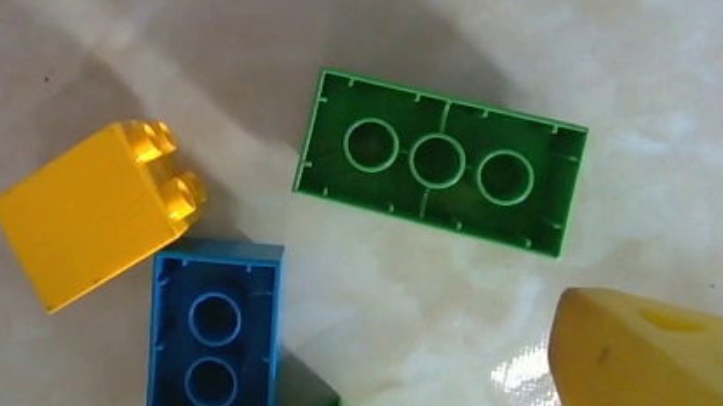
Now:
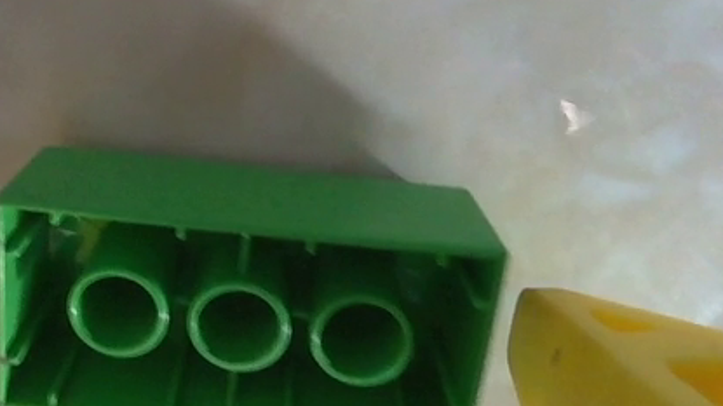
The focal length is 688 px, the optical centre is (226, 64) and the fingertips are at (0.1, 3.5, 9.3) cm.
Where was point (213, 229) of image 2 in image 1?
[433, 97]
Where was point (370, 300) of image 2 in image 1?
[511, 153]
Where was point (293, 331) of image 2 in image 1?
[466, 167]
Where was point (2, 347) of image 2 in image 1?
[304, 155]
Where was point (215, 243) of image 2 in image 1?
[429, 111]
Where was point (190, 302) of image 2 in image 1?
[411, 144]
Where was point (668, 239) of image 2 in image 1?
[680, 181]
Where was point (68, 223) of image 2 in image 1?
[356, 86]
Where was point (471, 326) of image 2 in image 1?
[566, 173]
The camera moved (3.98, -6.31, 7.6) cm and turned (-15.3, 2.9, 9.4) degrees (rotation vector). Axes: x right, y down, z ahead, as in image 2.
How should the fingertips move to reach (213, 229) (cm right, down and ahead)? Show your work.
Same point in image 1: (433, 97)
Lens distortion: small
Corrected for the turn = (433, 97) rotated by (15.3, -2.9, -9.4) degrees = (388, -120)
Shift in y = -120 - 229 = -349 px
Pixels from centre = -120 - 64 = -184 px
Depth = (focal length * move down - pixels from centre * move ahead) / shift = (688 * (-6.31) - (-184) * 7.6) / (-349) = (-4341.28 - (-1398.4)) / (-349) = -2942.88 / (-349) = 8.4 cm
Right of the camera = (x - centre x) * depth / focal length = (213 - 226) * 8.4 / 688 = -0.2 cm
Down from the camera = (y - centre y) * depth / focal length = (229 - 64) * 8.4 / 688 = 2.0 cm
Offset = (right, down, depth) - fingertips = (-0.2, 2.0, 8.4) - (0.1, 3.5, 9.3) = (-0.3, -1.5, -0.9) cm
Between the fingers? maybe
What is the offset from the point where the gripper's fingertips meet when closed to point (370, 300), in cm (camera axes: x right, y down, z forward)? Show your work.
Same point in image 1: (511, 153)
Lens distortion: small
Corrected for the turn = (511, 153) rotated by (15.3, -2.9, -9.4) degrees = (469, -76)
Shift in y = -76 - 300 = -376 px
Pixels from centre = -76 - 64 = -140 px
Depth = (focal length * move down - pixels from centre * move ahead) / shift = (688 * (-6.31) - (-140) * 7.6) / (-376) = (-4341.28 - (-1064)) / (-376) = -3277.28 / (-376) = 8.7 cm
Right of the camera = (x - centre x) * depth / focal length = (370 - 226) * 8.7 / 688 = 1.8 cm
Down from the camera = (y - centre y) * depth / focal length = (300 - 64) * 8.7 / 688 = 3.0 cm
Offset = (right, down, depth) - fingertips = (1.8, 3.0, 8.7) - (0.1, 3.5, 9.3) = (1.7, -0.5, -0.6) cm
Between the fingers? yes
